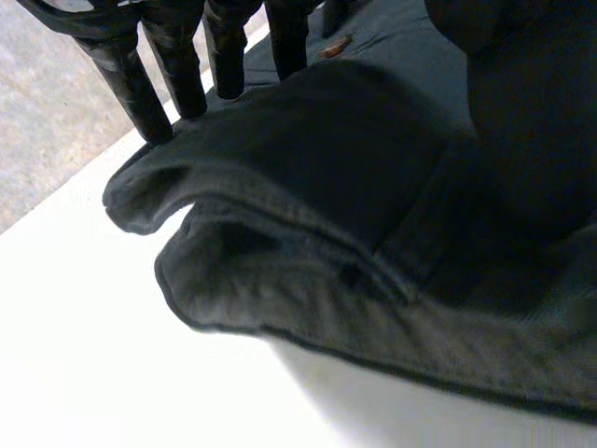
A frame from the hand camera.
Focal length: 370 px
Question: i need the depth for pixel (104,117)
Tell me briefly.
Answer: 58.9 centimetres or so.

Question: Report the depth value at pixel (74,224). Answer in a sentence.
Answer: I'd say 38.8 centimetres.

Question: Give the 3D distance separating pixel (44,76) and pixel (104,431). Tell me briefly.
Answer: Just about 56.3 centimetres.

